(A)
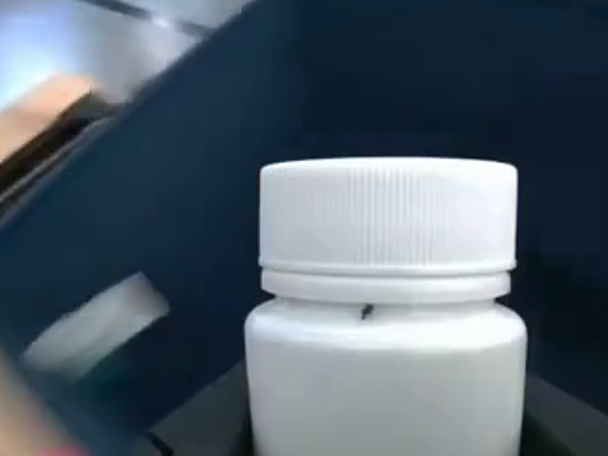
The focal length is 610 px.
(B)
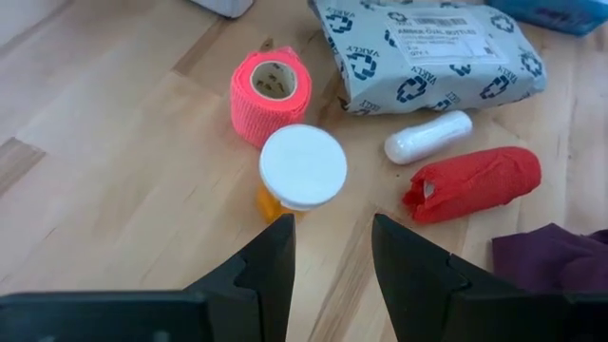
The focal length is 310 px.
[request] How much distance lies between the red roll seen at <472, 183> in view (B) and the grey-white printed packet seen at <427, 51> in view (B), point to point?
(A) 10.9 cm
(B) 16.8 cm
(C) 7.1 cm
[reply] (A)
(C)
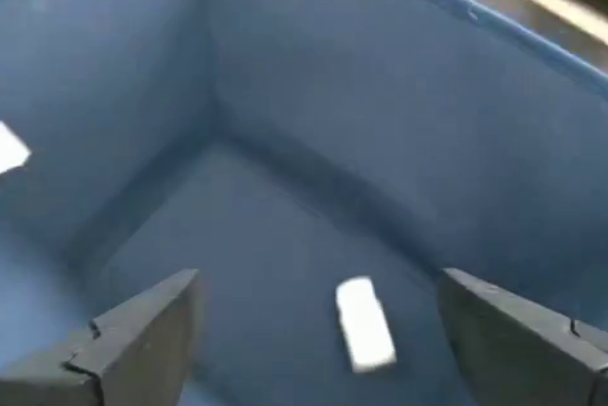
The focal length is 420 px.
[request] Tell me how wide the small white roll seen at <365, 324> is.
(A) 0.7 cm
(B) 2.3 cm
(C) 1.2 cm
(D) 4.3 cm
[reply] (D)
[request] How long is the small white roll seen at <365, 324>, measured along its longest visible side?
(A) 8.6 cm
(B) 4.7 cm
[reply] (A)
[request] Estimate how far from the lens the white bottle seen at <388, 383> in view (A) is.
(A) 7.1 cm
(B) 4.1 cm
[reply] (A)
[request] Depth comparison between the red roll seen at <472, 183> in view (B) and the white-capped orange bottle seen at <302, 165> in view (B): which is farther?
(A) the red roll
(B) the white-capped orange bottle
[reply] (A)
